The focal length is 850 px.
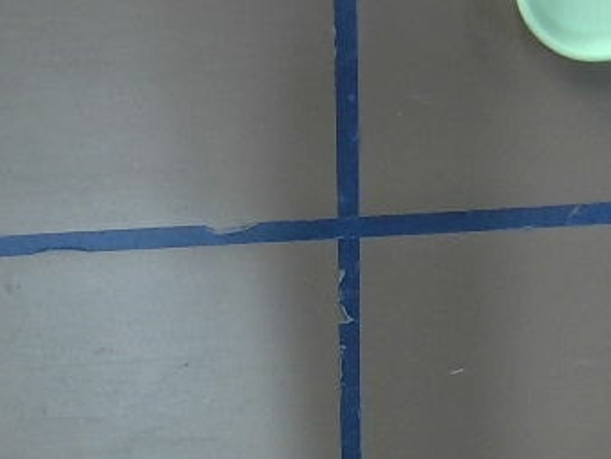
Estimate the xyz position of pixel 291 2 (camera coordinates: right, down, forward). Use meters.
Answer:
(-0.006, -0.095, 0.364)

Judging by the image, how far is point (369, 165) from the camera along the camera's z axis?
1.251ft

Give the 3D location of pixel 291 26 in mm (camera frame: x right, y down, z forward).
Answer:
(-6, -85, 366)

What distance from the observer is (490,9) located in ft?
1.210

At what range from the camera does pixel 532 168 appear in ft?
1.264

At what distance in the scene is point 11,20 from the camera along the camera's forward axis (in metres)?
0.360

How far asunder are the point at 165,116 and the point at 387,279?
12.5cm

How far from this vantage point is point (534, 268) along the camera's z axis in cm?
39.6

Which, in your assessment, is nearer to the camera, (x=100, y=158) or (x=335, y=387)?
(x=100, y=158)

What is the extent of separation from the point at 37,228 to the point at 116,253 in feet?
0.125

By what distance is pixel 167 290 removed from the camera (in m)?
0.389

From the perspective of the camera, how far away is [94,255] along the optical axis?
384 millimetres

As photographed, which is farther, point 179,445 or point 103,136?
point 179,445

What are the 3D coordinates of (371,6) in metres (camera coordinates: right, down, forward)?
(0.027, -0.093, 0.366)

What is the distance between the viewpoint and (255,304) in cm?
39.3

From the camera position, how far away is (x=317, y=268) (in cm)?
39.1

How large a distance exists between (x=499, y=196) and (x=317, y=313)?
9.7cm

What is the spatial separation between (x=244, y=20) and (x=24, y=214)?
5.15 inches

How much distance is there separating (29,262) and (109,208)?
0.046 meters

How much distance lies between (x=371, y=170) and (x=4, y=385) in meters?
0.203

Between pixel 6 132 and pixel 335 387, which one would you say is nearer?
pixel 6 132
